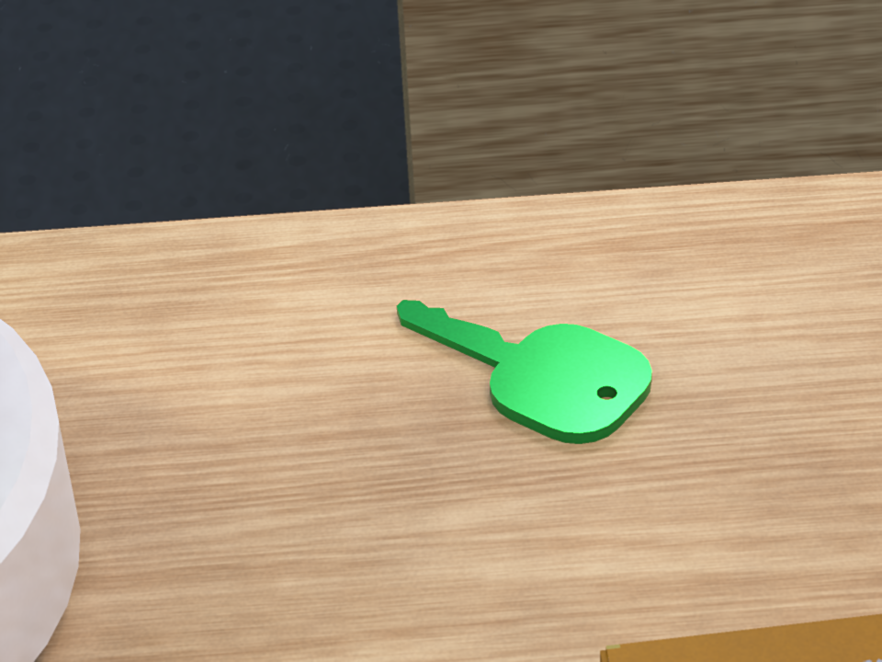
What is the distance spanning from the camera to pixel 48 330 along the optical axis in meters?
0.49

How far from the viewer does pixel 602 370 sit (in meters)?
0.47

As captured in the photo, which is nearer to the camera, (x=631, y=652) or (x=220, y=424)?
(x=631, y=652)

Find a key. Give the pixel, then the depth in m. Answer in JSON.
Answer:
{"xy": [548, 373], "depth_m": 0.469}

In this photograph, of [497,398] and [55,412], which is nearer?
[55,412]

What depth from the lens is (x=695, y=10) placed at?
1.48 metres

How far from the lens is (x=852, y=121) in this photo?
60.57 inches

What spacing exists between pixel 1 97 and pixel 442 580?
67.78 inches

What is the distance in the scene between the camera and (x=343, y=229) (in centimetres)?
51.0

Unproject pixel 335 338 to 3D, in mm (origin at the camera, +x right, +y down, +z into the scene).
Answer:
(-21, 2, 484)

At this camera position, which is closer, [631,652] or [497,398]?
[631,652]

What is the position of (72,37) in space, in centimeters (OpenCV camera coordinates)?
(-33.0, -26.2, 216.0)

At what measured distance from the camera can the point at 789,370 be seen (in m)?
0.47

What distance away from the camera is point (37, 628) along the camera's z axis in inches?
16.36

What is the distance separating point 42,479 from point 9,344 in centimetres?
3.3

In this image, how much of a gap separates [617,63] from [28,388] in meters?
1.10

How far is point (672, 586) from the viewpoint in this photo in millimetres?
430
